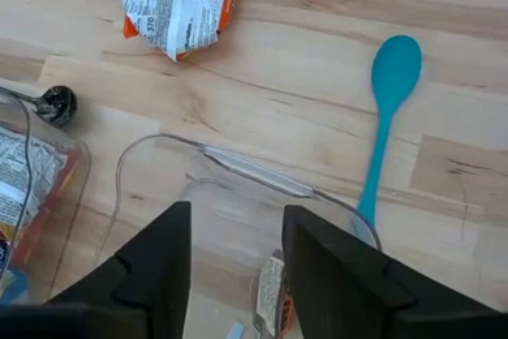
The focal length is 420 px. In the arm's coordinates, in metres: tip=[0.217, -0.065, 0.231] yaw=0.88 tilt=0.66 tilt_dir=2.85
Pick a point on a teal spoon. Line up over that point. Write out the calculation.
Teal spoon: at (397, 63)
Where the gripper would land: (302, 243)
Gap right in the image ≈ 0.084 m
Gap up in the image ≈ 0.139 m
Image right, in the arm's axes = (cos(yaw), sin(yaw)) = (cos(0.88), sin(0.88)) = (0.637, 0.771)
Image up, in the arm's axes = (-sin(yaw), cos(yaw)) = (-0.771, 0.637)
Move = gap right × image right + gap up × image up = 0.084 × (0.637, 0.771) + 0.139 × (-0.771, 0.637) = (-0.054, 0.153) m
New position = tip + move = (0.217, -0.065) + (-0.054, 0.153) = (0.163, 0.088) m
Distance to move = √((-0.054)² + 0.153²) = 0.162 m
Lined up to begin with (within 0.02 m)? 0.162 ≥ 0.02, so no
